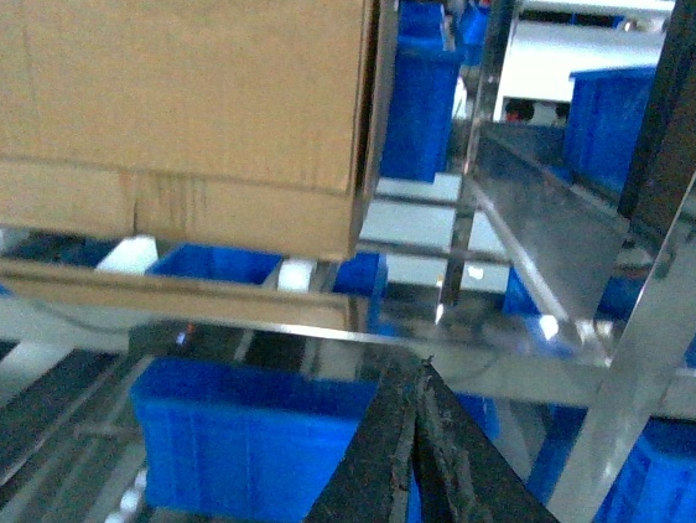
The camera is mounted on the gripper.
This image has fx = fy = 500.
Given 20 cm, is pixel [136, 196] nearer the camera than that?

no

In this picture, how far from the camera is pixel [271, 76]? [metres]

approximately 0.308 m

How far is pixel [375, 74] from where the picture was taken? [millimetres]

approximately 338 mm

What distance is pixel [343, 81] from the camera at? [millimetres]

approximately 305 mm

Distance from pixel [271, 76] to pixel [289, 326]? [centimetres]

approximately 15.5 cm

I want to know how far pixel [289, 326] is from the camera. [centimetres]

approximately 30.2 cm

